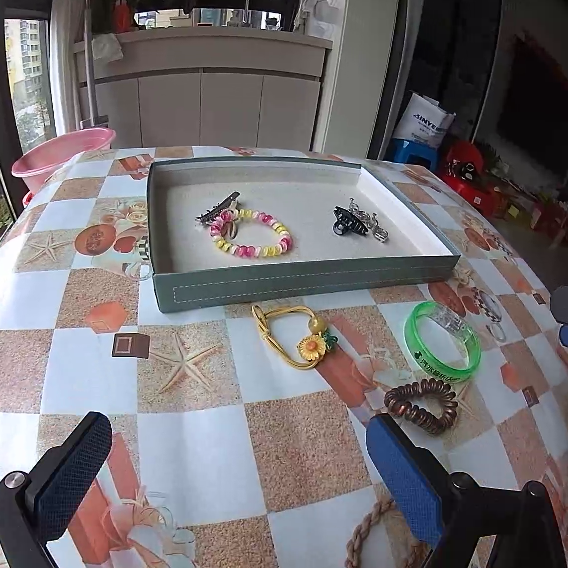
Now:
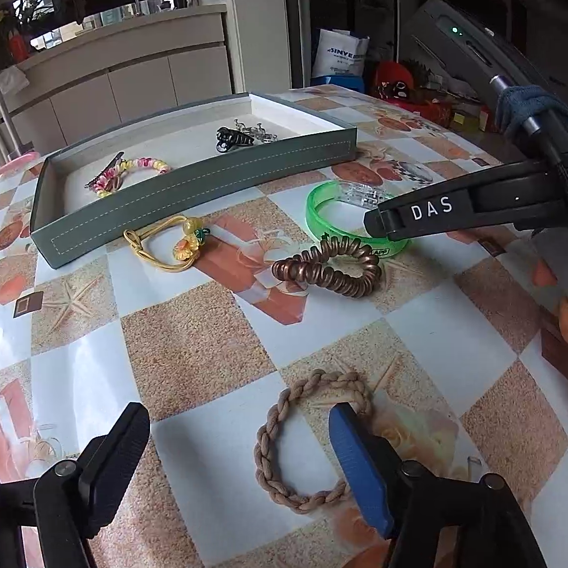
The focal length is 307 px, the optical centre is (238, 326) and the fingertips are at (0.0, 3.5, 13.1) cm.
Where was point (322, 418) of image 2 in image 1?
[396, 526]
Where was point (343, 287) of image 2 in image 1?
[429, 427]
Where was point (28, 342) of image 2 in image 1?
[133, 395]
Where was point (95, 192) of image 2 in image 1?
[211, 234]
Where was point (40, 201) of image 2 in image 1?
[151, 224]
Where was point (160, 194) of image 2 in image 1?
[290, 278]
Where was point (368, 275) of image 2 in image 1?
[447, 417]
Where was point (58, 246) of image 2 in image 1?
[177, 295]
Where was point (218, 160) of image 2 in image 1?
[348, 262]
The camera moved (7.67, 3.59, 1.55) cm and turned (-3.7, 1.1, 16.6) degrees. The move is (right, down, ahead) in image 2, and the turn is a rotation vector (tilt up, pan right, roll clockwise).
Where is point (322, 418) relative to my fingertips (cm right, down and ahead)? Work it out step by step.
Same point in image 1: (396, 526)
Lens distortion: too large to triangulate
Estimated depth ≈ 12.1 cm
Right of the camera ≈ 3.5 cm
Down from the camera ≈ 3.8 cm
Offset = (right, down, depth) - fingertips = (3.5, 3.8, 12.1) - (0.0, 3.5, 13.1) = (3.5, 0.3, -1.0) cm
Between the fingers? maybe
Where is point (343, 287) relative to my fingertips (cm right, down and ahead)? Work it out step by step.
Same point in image 1: (429, 427)
Lens distortion: too large to triangulate
Estimated depth ≈ 14.4 cm
Right of the camera ≈ 5.1 cm
Down from the camera ≈ -1.9 cm
Offset = (right, down, depth) - fingertips = (5.1, -1.9, 14.4) - (0.0, 3.5, 13.1) = (5.1, -5.4, 1.3) cm
Between the fingers? no
